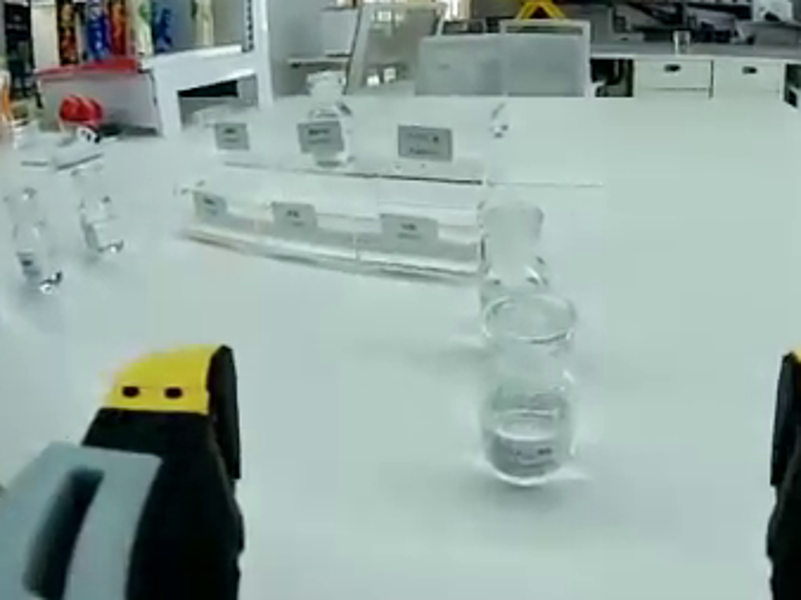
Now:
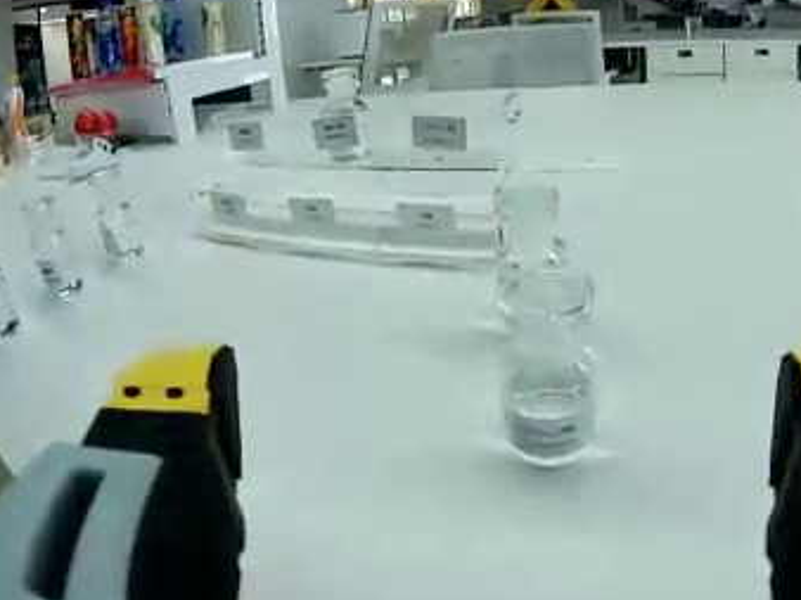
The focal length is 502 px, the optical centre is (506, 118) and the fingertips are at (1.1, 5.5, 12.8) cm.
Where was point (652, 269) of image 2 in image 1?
[634, 288]
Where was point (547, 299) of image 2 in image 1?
[530, 325]
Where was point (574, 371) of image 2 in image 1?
[554, 393]
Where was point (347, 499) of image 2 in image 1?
[328, 509]
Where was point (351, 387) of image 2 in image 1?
[332, 397]
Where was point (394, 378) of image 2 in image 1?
[374, 389]
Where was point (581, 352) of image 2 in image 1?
[561, 377]
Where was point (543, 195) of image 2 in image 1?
[527, 216]
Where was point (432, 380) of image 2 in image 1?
[412, 393]
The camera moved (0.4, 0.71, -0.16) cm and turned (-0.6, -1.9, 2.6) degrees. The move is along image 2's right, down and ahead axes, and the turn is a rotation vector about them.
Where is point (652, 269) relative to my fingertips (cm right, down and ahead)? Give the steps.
Match in image 1: (634, 288)
Lens distortion: small
Corrected for the turn = (634, 288) rotated by (0.6, 1.9, -2.6) degrees = (659, 277)
Disparity in y = 277 - 269 = 8 px, too small to triangulate
Depth by eye ≈ 36.3 cm
Right of the camera ≈ 11.3 cm
Down from the camera ≈ 11.6 cm
From the fingertips = (right, down, depth) - fingertips = (11.3, 11.6, 36.3) - (1.1, 5.5, 12.8) = (10.2, 6.1, 23.5) cm
Would the fingertips close on that exact spot? no
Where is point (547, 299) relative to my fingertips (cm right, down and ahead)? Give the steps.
Match in image 1: (530, 325)
Lens distortion: too large to triangulate
Depth by eye ≈ 18.1 cm
Right of the camera ≈ 1.6 cm
Down from the camera ≈ 6.8 cm
From the fingertips = (right, down, depth) - fingertips = (1.6, 6.8, 18.1) - (1.1, 5.5, 12.8) = (0.5, 1.3, 5.3) cm
Would the fingertips close on that exact spot? no
